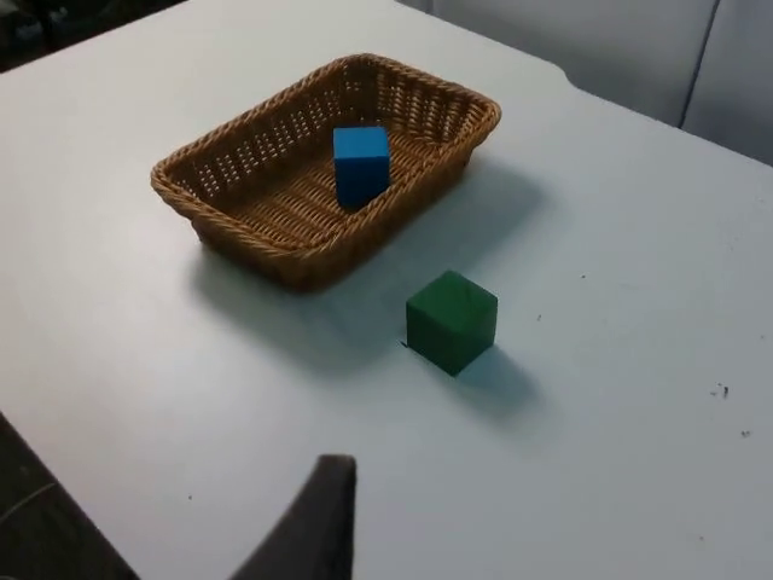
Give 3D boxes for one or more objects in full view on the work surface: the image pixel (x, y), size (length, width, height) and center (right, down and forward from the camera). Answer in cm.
1. green cube: [451, 322]; [5.2, 5.1, 5.2]; [5.0, 3.0, 55.7] cm

